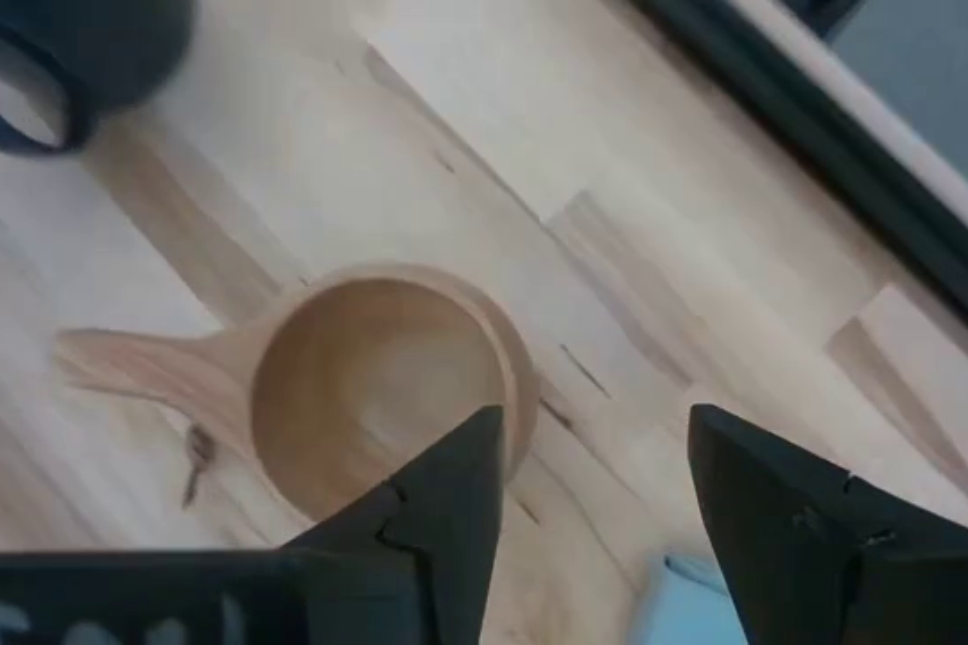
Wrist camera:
Question: Forward gap along the approach axis between gripper tips and the handle at (174, 373) in centimeters? Return JSON.
Answer: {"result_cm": 7.1}

Question: How far do the fingertips need to slide left or right to match up with the wooden cup at (327, 387) in centimeters? Return JSON. Use signs: + is right.
Answer: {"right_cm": -8.7}

Question: State the lateral offset of the handle at (174, 373) with respect to the gripper tips. [centimeters] Return JSON. Use signs: + is right.
Answer: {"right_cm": -12.8}

Question: What is the remaining forward travel for the fingers to reach the wooden cup at (327, 387) in centimeters? Return JSON.
Answer: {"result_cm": 8.9}

